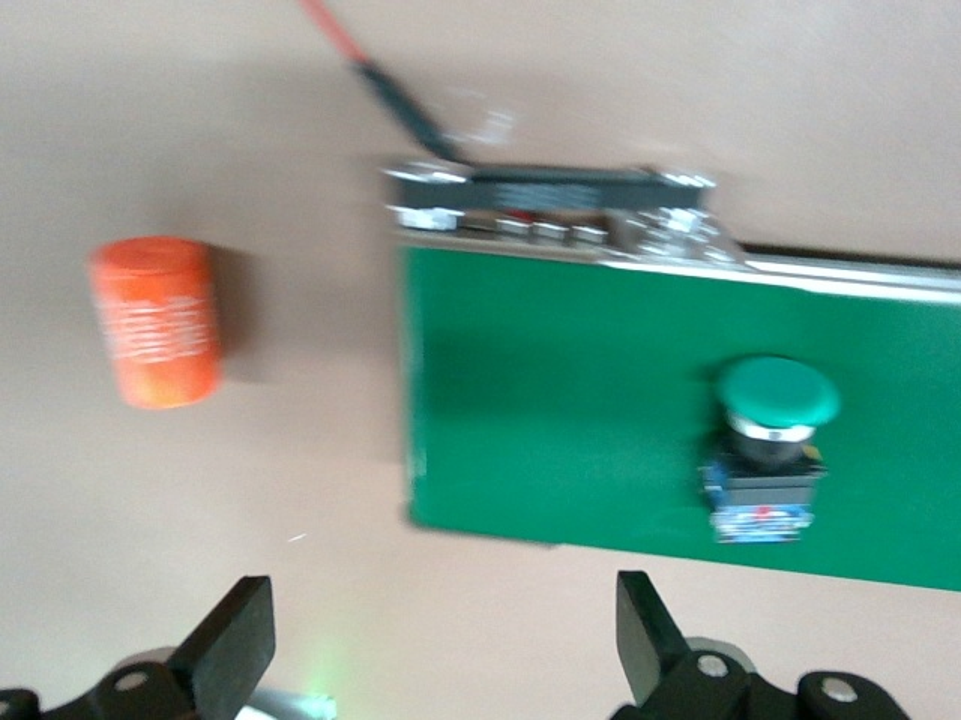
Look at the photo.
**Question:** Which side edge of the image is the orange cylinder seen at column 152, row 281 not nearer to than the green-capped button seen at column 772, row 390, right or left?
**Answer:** right

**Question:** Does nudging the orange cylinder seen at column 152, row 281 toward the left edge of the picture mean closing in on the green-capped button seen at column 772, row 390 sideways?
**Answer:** no

